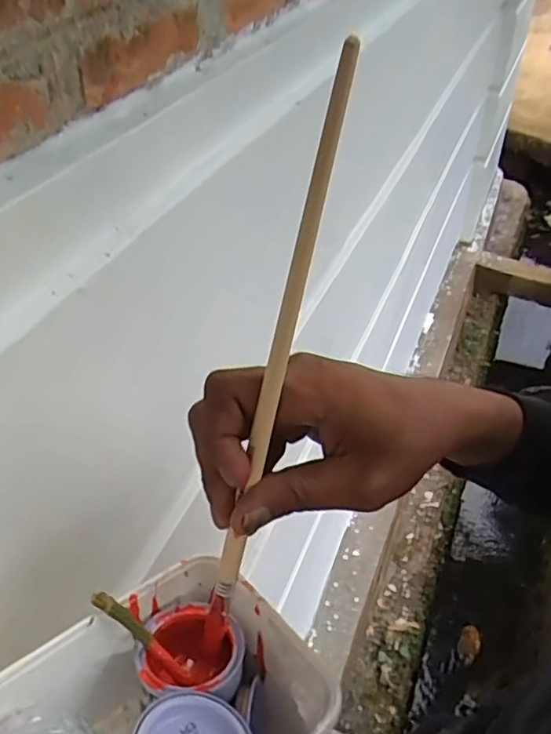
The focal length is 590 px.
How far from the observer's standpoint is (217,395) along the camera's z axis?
25.6 centimetres

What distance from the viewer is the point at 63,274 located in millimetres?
360

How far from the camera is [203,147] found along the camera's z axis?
48.7cm

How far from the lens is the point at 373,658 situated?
149.9 cm

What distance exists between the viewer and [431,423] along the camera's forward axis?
289 mm

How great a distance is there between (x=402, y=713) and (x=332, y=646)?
251 millimetres

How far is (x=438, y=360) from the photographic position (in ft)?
6.83

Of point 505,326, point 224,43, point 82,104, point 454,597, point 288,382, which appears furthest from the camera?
point 505,326

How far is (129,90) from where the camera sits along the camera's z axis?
0.41m

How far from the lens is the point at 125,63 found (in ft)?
1.32

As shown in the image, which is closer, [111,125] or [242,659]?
[242,659]

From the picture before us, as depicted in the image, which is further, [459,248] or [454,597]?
[459,248]

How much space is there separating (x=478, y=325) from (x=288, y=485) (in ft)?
7.25

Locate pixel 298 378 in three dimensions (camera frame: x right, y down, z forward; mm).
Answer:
(10, 5, 261)

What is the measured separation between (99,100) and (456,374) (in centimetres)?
194.2

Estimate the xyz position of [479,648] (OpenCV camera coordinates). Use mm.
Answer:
(600, 829, 1729)

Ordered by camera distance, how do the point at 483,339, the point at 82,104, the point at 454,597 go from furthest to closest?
the point at 483,339
the point at 454,597
the point at 82,104

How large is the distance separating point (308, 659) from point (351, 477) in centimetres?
10.0

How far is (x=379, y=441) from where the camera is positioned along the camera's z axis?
10.78 inches

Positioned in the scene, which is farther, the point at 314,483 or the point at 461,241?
the point at 461,241

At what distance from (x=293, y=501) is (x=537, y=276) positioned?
96.04 inches

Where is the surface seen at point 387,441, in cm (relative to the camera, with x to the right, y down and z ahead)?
(5.2, 3.5, 27.5)

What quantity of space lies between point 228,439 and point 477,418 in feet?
0.45
